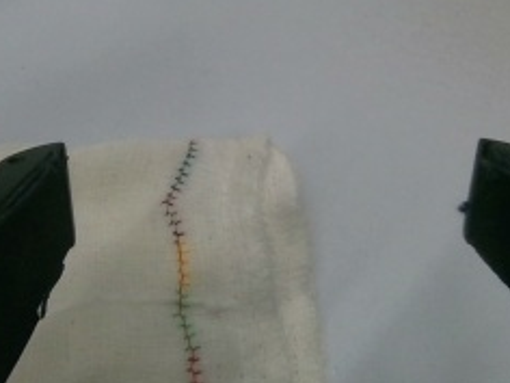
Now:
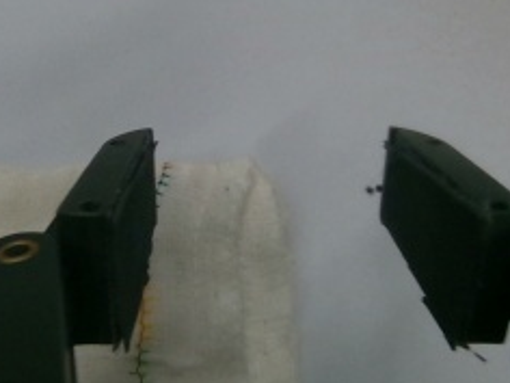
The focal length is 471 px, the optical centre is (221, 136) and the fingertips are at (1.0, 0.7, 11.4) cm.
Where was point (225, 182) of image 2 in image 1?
[246, 151]
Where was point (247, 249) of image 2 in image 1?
[268, 210]
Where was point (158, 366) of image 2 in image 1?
[198, 309]
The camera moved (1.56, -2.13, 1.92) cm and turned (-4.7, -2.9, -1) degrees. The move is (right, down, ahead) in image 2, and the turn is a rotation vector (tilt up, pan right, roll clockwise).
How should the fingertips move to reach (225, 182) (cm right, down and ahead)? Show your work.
In image 1: (246, 151)
Lens distortion: small
Corrected for the turn = (246, 151) rotated by (4.7, 2.9, 1) degrees = (270, 113)
Parallax in y = 113 - 182 = -69 px
Pixels from centre = 113 - 136 = -23 px
Depth = (focal length × move down - pixels from centre × move ahead) / parallax = (471 × (-2.13) - (-23) × 1.92) / (-69) = (-1003.23 - (-44.16)) / (-69) = -959.07 / (-69) = 13.9 cm
Right of the camera = (x - centre x) × depth / focal length = (225 - 221) × 13.9 / 471 = 0.1 cm
Down from the camera = (y - centre y) × depth / focal length = (182 - 136) × 13.9 / 471 = 1.4 cm
Offset = (right, down, depth) - fingertips = (0.1, 1.4, 13.9) - (1.0, 0.7, 11.4) = (-0.9, 0.7, 2.5) cm
Would the fingertips close on that exact spot? no
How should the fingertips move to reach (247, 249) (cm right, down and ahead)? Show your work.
In image 1: (268, 210)
Lens distortion: small
Corrected for the turn = (268, 210) rotated by (4.7, 2.9, 1) degrees = (291, 172)
Parallax in y = 172 - 249 = -77 px
Pixels from centre = 172 - 136 = 36 px
Depth = (focal length × move down - pixels from centre × move ahead) / parallax = (471 × (-2.13) - 36 × 1.92) / (-77) = (-1003.23 - 69.12) / (-77) = -1072.35 / (-77) = 13.9 cm
Right of the camera = (x - centre x) × depth / focal length = (247 - 221) × 13.9 / 471 = 0.8 cm
Down from the camera = (y - centre y) × depth / focal length = (249 - 136) × 13.9 / 471 = 3.3 cm
Offset = (right, down, depth) - fingertips = (0.8, 3.3, 13.9) - (1.0, 0.7, 11.4) = (-0.2, 2.6, 2.5) cm
Would the fingertips close on that exact spot? no
